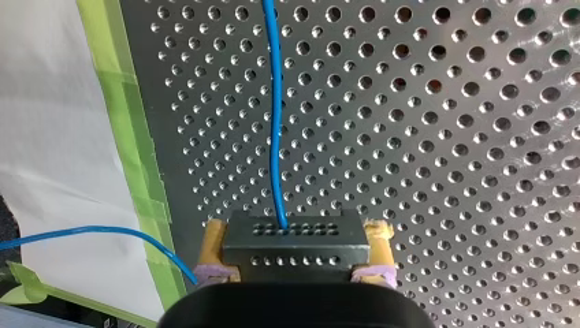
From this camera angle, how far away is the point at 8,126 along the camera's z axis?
44.5cm

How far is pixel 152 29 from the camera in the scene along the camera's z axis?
0.293 metres

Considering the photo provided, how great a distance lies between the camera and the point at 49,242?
54.1 cm

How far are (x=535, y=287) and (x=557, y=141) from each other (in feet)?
0.383

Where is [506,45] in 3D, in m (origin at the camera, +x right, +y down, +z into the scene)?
(0.114, -0.069, 0.219)

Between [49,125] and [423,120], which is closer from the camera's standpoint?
[423,120]

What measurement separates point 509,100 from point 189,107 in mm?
220

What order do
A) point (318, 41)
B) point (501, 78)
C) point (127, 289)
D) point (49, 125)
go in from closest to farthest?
point (501, 78) < point (318, 41) < point (49, 125) < point (127, 289)

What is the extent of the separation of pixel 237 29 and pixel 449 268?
0.231 metres

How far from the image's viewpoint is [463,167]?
0.869 ft

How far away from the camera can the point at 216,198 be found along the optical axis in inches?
14.37

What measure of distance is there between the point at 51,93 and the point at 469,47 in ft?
1.157

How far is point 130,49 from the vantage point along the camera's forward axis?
31.0 cm

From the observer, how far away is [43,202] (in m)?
0.505

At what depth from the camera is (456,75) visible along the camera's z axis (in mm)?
237

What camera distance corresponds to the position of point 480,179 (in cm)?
26.5

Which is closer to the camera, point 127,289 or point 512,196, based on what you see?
point 512,196

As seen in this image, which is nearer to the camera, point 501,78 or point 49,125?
point 501,78

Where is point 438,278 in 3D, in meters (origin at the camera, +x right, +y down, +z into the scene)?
(0.114, 0.080, 0.322)

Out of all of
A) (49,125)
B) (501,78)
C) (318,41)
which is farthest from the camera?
(49,125)

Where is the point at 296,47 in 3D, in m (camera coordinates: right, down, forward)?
(0.003, -0.081, 0.261)

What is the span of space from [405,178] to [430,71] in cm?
7.6

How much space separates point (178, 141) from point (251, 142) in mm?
69
